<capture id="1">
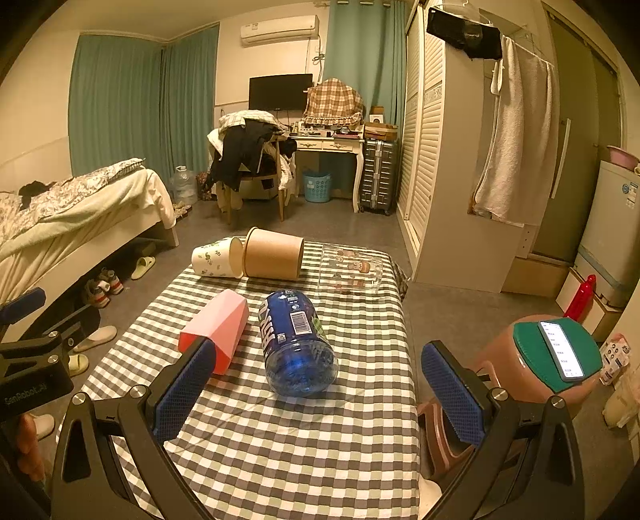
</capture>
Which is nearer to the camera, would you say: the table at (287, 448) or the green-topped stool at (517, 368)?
the table
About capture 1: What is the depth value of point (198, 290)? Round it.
0.4 m
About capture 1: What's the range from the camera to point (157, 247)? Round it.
1.6 m
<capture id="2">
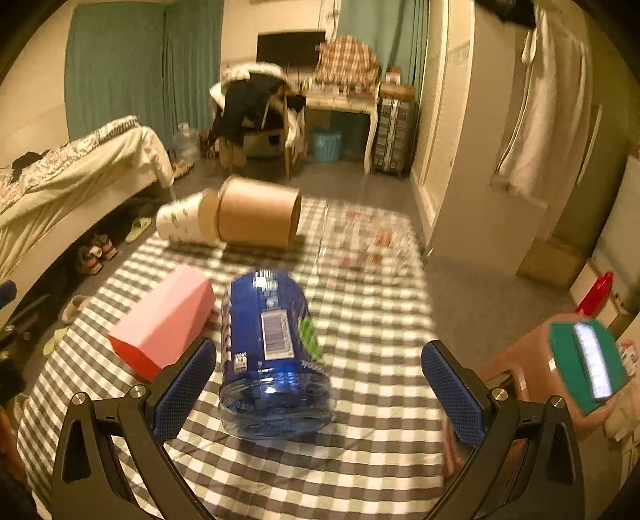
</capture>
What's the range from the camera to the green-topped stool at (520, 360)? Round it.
0.3 m
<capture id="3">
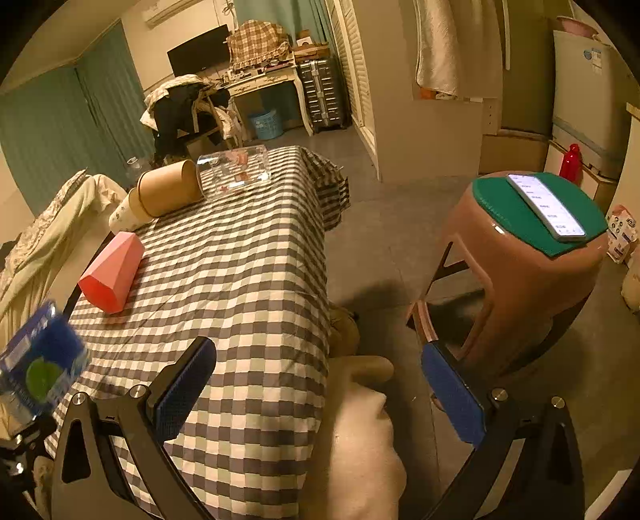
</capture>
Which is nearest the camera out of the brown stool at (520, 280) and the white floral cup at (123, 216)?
the brown stool
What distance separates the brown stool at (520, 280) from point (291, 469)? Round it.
0.3 m
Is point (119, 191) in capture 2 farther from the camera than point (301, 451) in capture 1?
yes
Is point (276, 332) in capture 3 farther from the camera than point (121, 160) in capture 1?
no
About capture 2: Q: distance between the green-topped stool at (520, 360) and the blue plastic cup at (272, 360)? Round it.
0.4 m
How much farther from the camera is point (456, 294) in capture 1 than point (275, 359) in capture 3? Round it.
1.1 m
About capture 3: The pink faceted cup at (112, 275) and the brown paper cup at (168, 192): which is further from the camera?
the brown paper cup
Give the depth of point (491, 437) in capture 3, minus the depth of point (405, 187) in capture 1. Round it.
-2.0 m
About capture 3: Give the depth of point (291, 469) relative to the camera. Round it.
0.1 m
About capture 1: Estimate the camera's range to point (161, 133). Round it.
2.6 m
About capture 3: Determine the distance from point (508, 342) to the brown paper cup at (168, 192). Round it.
0.6 m
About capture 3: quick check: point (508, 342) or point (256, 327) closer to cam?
point (256, 327)
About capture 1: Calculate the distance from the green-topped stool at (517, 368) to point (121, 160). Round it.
3.7 m
